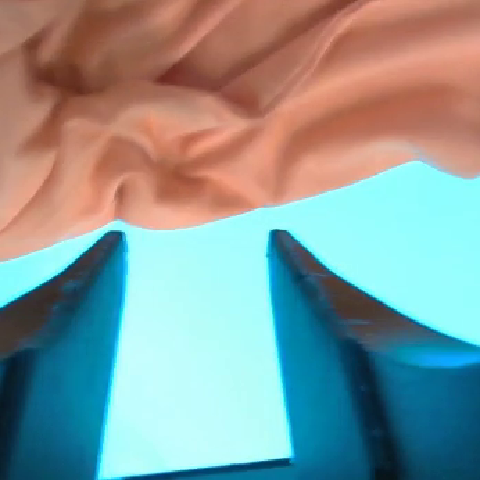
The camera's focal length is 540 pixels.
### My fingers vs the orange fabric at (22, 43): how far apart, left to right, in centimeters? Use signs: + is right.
-5.4

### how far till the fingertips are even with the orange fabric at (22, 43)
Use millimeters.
59

